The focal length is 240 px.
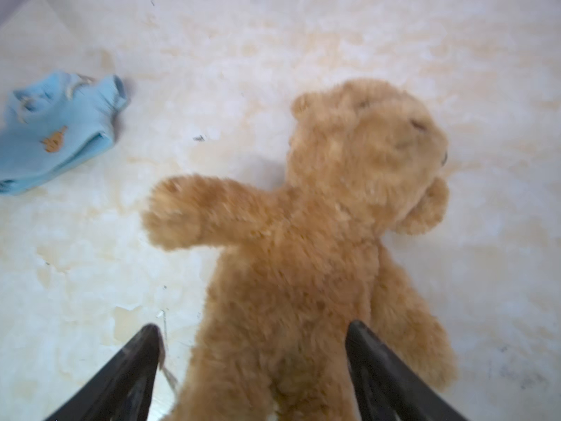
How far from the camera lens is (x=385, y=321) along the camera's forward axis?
0.171 meters

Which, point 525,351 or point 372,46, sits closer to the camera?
point 525,351

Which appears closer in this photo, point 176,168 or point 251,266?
point 251,266

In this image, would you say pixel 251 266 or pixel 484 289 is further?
pixel 484 289

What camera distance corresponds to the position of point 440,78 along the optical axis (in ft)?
0.926

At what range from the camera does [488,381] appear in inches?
7.36

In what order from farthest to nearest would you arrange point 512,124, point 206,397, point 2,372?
1. point 512,124
2. point 2,372
3. point 206,397

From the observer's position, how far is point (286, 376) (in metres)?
0.123

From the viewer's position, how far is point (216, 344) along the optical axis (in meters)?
0.118

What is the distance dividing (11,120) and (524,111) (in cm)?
59.0

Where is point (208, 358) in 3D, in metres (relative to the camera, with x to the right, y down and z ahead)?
(-0.036, 0.068, 0.116)

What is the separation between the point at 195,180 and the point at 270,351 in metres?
0.089

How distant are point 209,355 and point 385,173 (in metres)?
0.135

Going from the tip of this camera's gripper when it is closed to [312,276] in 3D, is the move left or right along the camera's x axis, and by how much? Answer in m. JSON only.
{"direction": "right", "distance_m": 0.030}

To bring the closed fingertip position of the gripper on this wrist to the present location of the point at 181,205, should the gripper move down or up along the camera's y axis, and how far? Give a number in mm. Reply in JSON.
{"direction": "up", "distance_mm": 48}

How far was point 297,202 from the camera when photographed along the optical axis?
149 mm

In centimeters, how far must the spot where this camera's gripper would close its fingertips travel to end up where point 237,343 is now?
3.0

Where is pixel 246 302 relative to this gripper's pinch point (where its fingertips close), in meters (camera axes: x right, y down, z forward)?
(-0.006, 0.000, 0.031)

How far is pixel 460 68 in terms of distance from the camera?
0.286m

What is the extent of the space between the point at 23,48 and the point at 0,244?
1.217ft

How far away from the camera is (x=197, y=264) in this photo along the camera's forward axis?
0.220 metres

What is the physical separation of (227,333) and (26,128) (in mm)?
370

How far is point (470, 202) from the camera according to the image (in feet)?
0.758

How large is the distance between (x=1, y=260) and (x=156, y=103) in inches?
9.65

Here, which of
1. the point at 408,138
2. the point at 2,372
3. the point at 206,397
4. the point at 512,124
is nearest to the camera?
the point at 206,397

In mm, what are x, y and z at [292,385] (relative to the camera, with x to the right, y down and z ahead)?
(5, 81, 122)

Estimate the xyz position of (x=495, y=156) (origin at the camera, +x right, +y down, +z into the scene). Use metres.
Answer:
(0.198, -0.048, 0.246)
